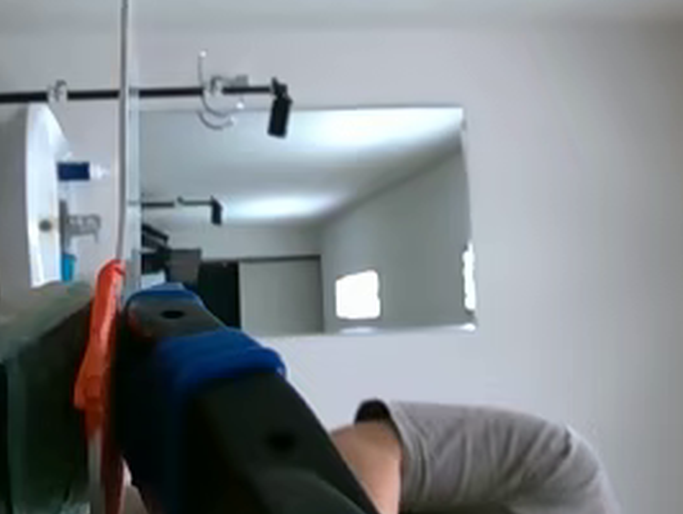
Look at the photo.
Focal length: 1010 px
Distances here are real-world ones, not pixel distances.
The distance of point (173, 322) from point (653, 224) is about 260 centimetres.
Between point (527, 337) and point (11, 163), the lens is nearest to point (11, 163).
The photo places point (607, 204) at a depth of 258 centimetres.
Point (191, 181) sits 272 centimetres from the camera.
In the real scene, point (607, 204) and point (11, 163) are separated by 144 centimetres, point to point.
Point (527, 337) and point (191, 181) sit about 97 centimetres from each other.
